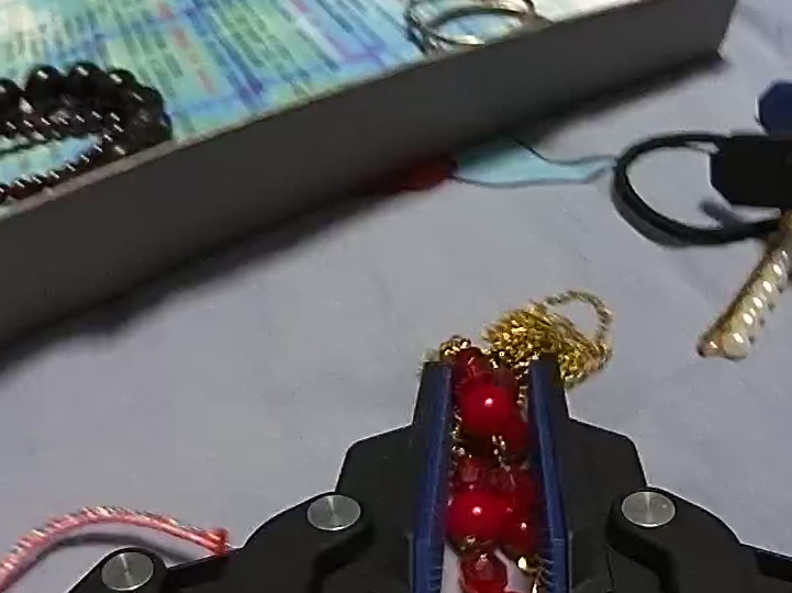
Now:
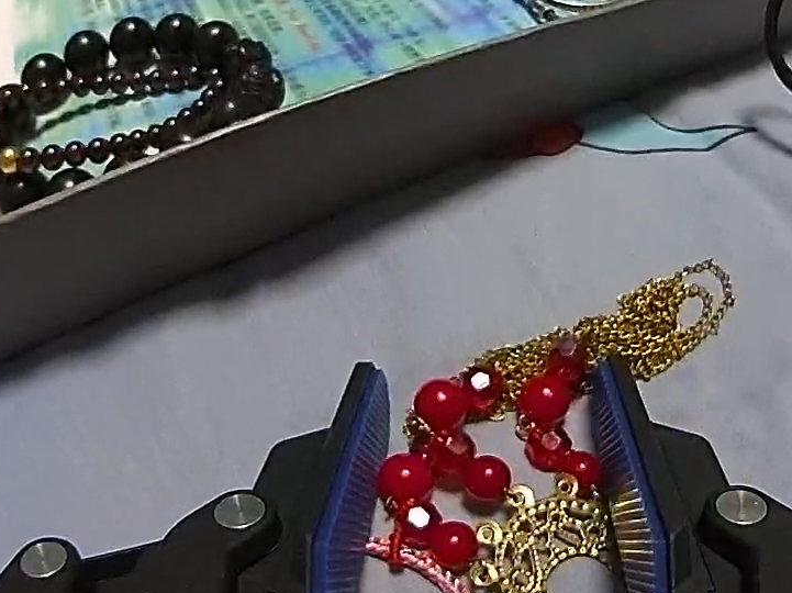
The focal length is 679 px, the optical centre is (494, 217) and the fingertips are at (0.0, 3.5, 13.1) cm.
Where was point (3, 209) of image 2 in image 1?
out of view
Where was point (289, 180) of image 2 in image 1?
[171, 217]
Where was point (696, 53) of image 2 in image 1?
[584, 83]
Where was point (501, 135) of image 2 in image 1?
[377, 171]
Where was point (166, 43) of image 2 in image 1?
[73, 90]
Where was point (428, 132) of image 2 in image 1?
[306, 168]
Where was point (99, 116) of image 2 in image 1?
[11, 160]
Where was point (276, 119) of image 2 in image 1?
[160, 159]
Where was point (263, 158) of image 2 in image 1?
[147, 197]
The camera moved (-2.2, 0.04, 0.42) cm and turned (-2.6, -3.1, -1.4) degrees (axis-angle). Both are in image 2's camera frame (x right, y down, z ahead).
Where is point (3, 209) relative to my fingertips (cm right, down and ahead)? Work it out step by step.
Same point in image 1: out of view, so can't triangulate
Depth by eye ≈ 12.6 cm
Right of the camera ≈ -11.3 cm
Down from the camera ≈ -0.2 cm
Offset = (right, down, depth) − fingertips = (-11.3, -0.2, 12.6) − (0.0, 3.5, 13.1) = (-11.3, -3.7, -0.5) cm
Between the fingers? no
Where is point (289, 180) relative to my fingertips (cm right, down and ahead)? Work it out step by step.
Same point in image 1: (171, 217)
Lens distortion: too large to triangulate
Depth by eye ≈ 13.0 cm
Right of the camera ≈ -4.1 cm
Down from the camera ≈ -0.7 cm
Offset = (right, down, depth) − fingertips = (-4.1, -0.7, 13.0) − (0.0, 3.5, 13.1) = (-4.1, -4.2, -0.1) cm
Between the fingers? no
